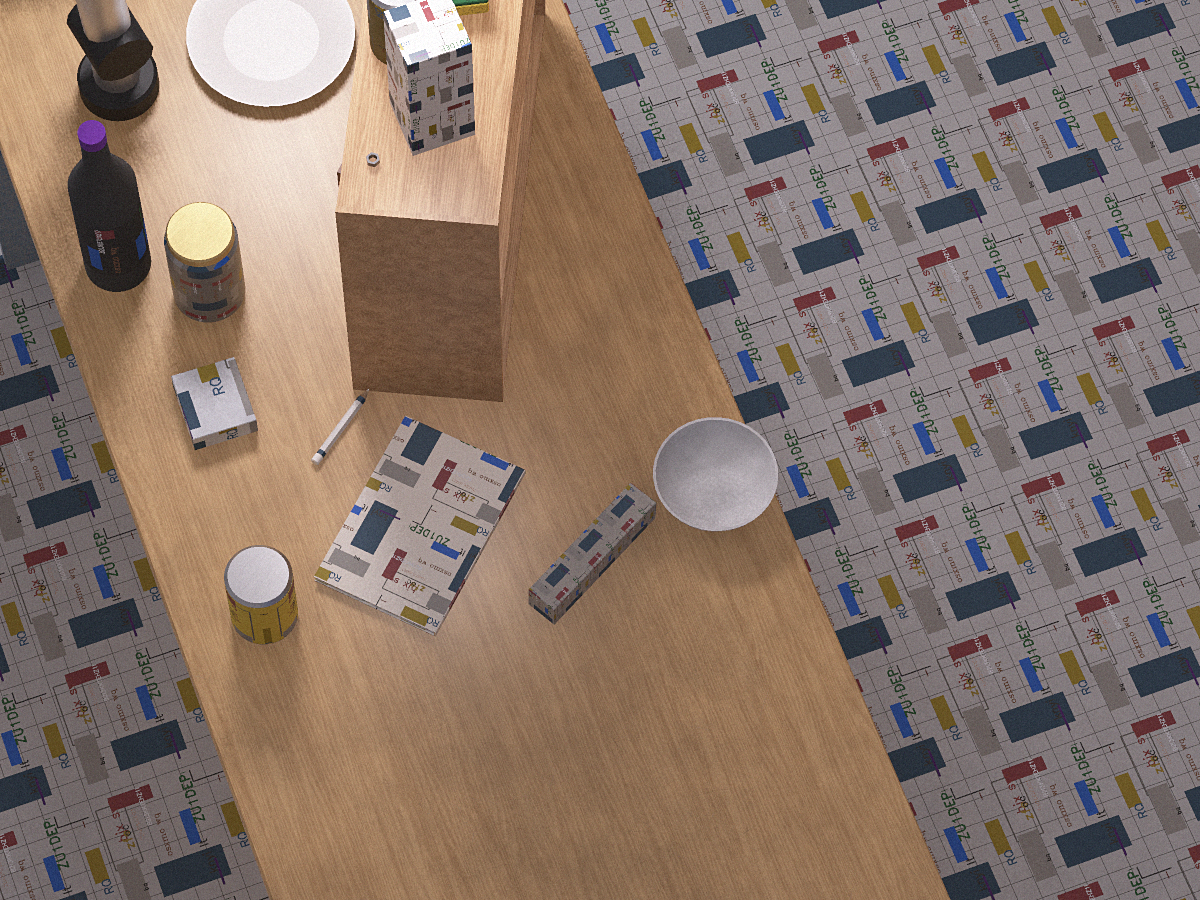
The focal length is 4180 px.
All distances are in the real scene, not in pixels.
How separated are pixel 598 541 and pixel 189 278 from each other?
54.2 cm

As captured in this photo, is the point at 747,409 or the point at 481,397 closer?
the point at 481,397

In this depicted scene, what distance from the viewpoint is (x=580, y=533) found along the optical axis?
4.636m

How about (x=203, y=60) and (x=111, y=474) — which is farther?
(x=111, y=474)

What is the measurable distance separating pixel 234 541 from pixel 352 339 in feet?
0.857

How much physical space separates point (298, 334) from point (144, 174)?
0.276 metres

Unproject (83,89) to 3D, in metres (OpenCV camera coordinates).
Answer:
(-0.597, -0.417, 4.832)

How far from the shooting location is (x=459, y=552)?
4.613 m

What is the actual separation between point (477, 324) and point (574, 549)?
27.1 cm

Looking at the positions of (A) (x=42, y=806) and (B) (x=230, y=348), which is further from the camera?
(A) (x=42, y=806)

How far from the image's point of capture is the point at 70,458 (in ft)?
17.835

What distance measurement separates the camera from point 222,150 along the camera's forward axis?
4.838 metres

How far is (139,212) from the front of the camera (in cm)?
465.0

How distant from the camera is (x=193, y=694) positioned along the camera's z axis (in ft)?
17.381

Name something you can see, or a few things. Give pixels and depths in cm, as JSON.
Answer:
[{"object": "plate", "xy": [270, 47], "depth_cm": 489.3}, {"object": "box", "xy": [429, 73], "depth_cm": 422.2}]

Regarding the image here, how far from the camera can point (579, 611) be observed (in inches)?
180.96

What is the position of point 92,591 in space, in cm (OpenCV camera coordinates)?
(-65.0, 18.1, 535.7)

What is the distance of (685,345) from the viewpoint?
473.7 cm
